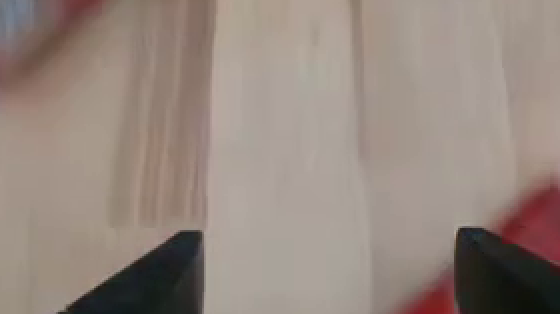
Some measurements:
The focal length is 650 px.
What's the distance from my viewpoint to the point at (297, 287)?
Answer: 17.7 cm.
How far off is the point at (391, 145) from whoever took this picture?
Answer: 19.4 cm.
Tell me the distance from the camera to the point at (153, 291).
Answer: 7.9 cm.
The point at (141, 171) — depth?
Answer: 18.1 cm.
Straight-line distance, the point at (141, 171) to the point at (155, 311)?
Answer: 11.0 cm.
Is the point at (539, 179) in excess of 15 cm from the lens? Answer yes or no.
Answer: Yes.
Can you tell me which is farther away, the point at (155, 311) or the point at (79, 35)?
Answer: The point at (79, 35).
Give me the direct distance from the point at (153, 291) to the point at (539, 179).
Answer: 15.1 cm.
